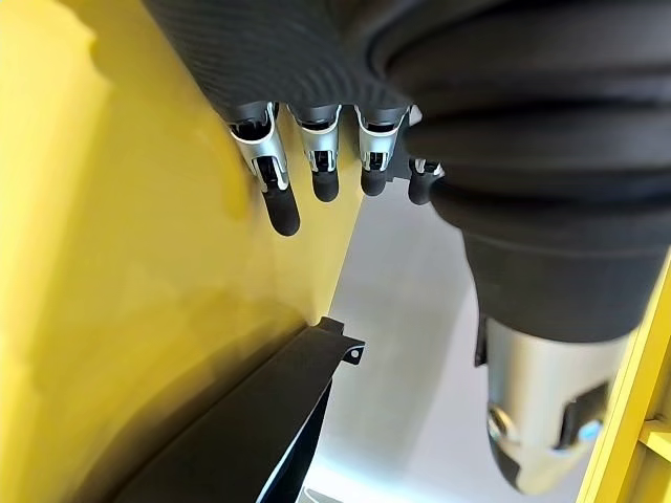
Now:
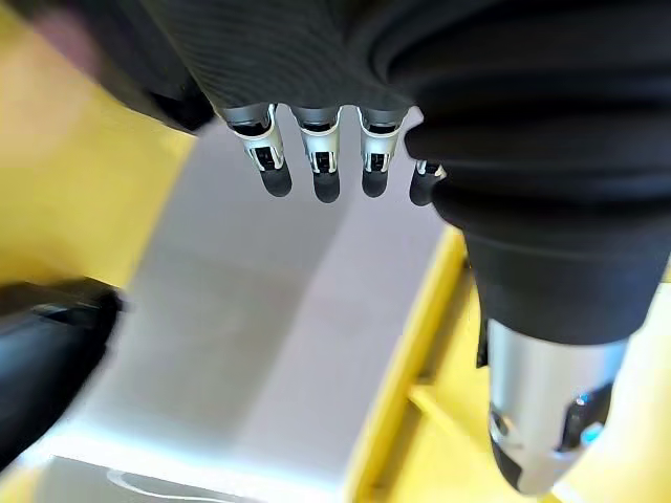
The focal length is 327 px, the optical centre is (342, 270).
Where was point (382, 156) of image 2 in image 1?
on the gripper
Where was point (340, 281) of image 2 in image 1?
hidden
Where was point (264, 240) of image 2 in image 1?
[411, 271]
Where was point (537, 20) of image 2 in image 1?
on the gripper
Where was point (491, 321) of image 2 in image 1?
on the gripper
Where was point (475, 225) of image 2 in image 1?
on the gripper
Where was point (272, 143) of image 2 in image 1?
on the gripper
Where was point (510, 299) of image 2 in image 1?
on the gripper
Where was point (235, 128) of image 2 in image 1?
on the gripper
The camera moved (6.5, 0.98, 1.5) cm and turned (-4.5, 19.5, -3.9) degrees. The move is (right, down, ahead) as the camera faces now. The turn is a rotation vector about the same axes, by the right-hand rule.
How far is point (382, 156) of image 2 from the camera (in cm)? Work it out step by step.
Match in image 1: it moves with the camera, so can't triangulate
Depth by eye: about 16.4 cm
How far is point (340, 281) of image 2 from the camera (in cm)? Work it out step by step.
Match in image 1: hidden, so can't triangulate
Depth by eye: about 68.4 cm
